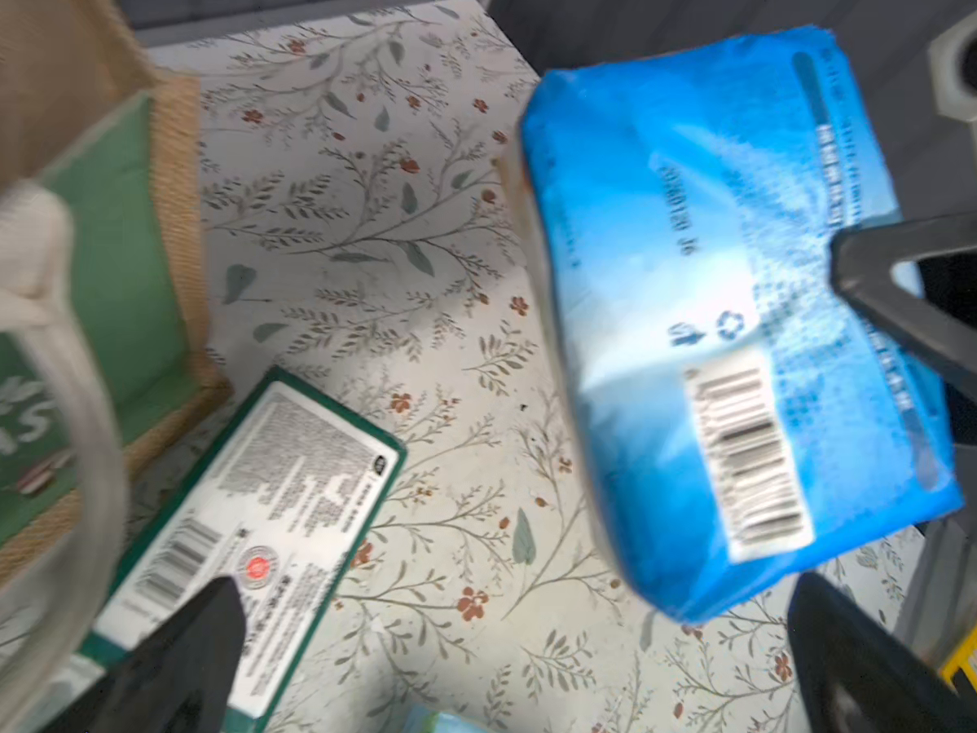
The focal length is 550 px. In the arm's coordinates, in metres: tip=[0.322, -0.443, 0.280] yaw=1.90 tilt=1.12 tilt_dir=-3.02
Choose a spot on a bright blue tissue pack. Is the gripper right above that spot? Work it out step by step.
Bright blue tissue pack: at (760, 422)
Where the gripper would land: (328, 667)
Offset right in the picture ≈ 0.064 m
Offset up in the picture ≈ 0.038 m
Picture right, in the arm's axes = (cos(yaw), sin(yaw)) = (cos(1.90), sin(1.90)) = (-0.323, 0.946)
Picture up, in the arm's axes = (-sin(yaw), cos(yaw)) = (-0.946, -0.323)
Move = offset right × picture right + offset up × picture up = 0.064 × (-0.323, 0.946) + 0.038 × (-0.946, -0.323) = (-0.057, 0.048) m
Target = tip + move = (0.322, -0.443) + (-0.057, 0.048) = (0.265, -0.395) m
Distance to move = √((-0.057)² + 0.048²) = 0.075 m
Lined up (within 0.02 m)? 0.075 ≥ 0.02, so no
